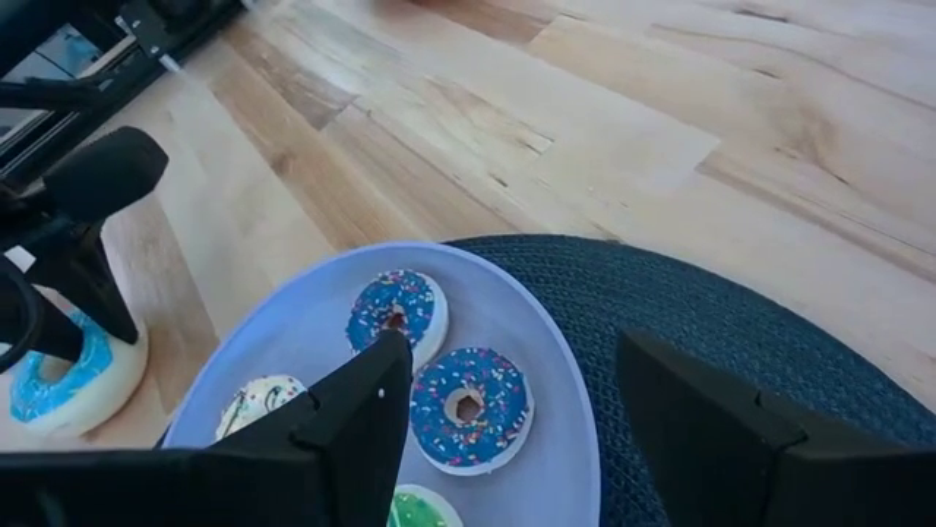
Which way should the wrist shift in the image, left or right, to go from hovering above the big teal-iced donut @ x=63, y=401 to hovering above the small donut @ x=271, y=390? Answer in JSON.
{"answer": "right"}
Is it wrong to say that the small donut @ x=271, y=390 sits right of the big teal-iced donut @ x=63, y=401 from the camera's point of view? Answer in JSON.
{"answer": "no"}
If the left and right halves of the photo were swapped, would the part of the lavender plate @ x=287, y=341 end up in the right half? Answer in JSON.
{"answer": "yes"}
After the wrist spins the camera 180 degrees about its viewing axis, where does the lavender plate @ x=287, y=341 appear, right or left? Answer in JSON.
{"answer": "right"}
